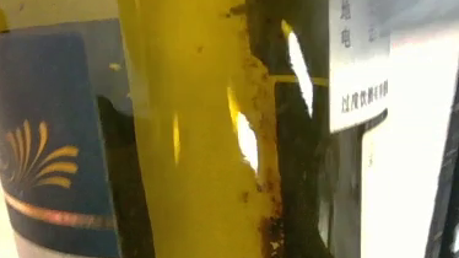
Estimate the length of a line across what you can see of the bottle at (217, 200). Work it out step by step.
Physical size ≈ 5.7 cm
Endpoints: (7, 200), (368, 200)
Size in pixels = 368 − 7 = 361 px
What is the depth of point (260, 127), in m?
0.071
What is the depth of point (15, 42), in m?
0.072
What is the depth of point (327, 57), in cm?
7.1
